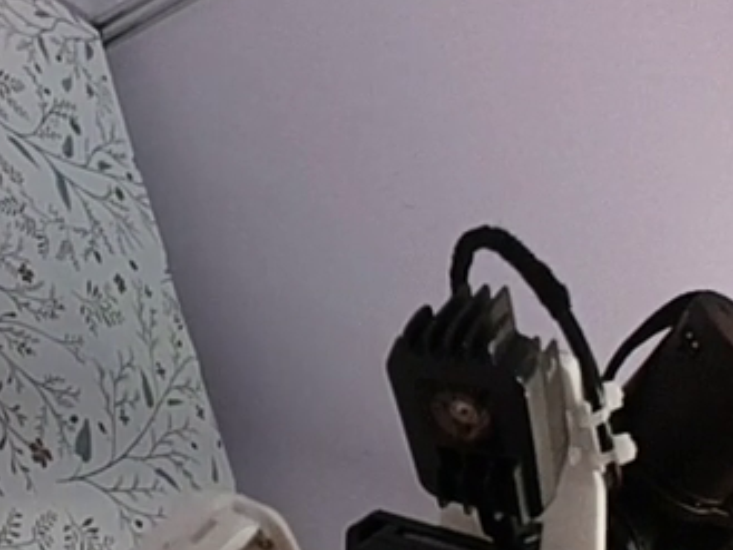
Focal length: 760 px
Q: Can you tell how much farther the camera is from point <310, 303> than from point <279, 528> (cm)? No need to be exact.
A: Just about 62 cm.
Q: Checking: how far is point <426, 357> from my camera right now (cm)? No need to be exact.
A: Roughly 16 cm.
Q: Point <489, 326> is how far from the camera (cm)? No need to be exact.
A: 16 cm, roughly.
Q: Is the separation between point <520, 132> and the camera under 50 cm? (Y/N)
A: N
Q: Would you say point <297, 72> is behind point <228, 486>, depth-wise, from the camera's view? (Y/N)
A: Y
Q: What is the direct line distance between point <297, 72> and point <489, 326> (cm)? No need to be exact.
A: It comes to 65 cm.
